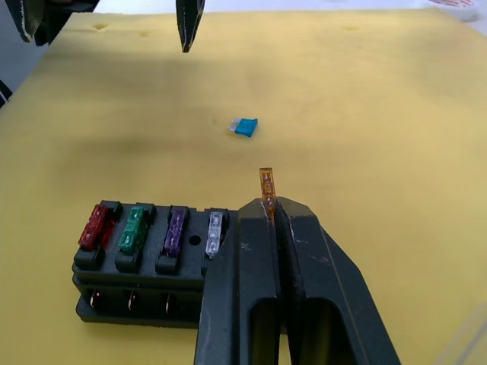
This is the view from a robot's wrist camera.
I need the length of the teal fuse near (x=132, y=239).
close to 2.0 centimetres
